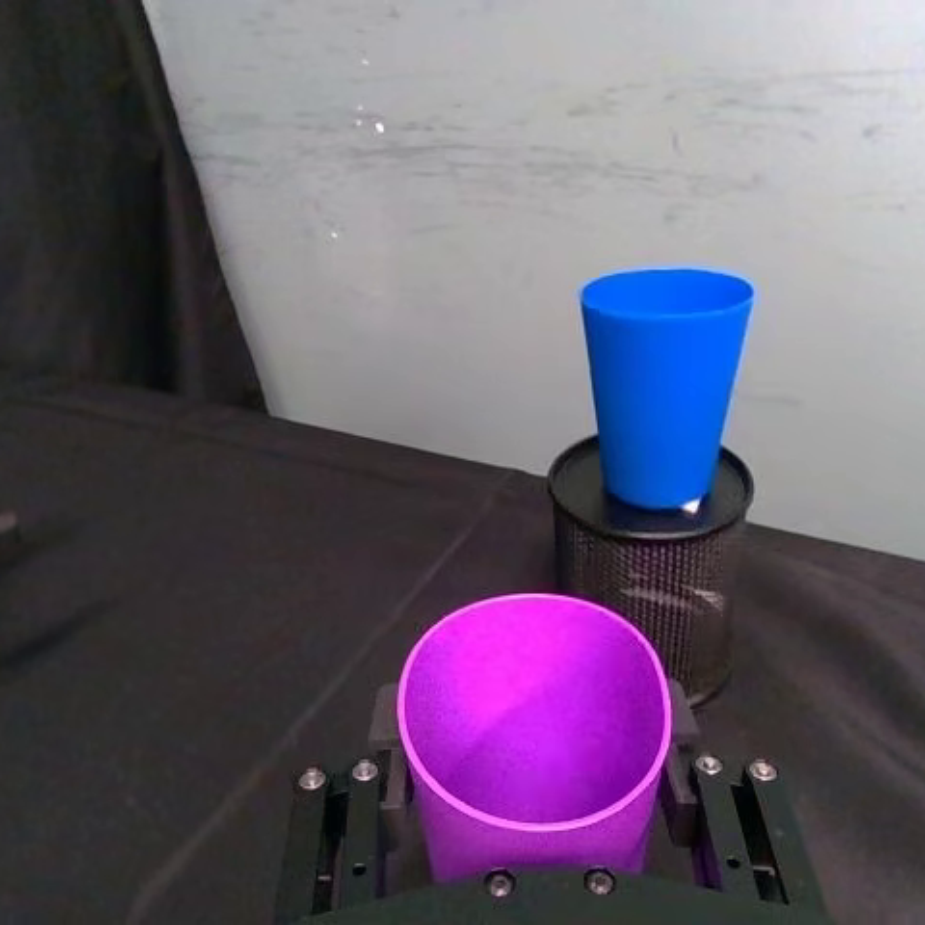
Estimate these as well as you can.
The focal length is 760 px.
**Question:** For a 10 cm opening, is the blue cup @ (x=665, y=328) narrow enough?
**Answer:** Yes.

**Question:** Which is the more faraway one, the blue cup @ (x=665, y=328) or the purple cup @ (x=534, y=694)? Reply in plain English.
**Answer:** That's the blue cup.

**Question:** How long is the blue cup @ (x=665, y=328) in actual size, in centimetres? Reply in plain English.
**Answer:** Maybe 10.0 cm.

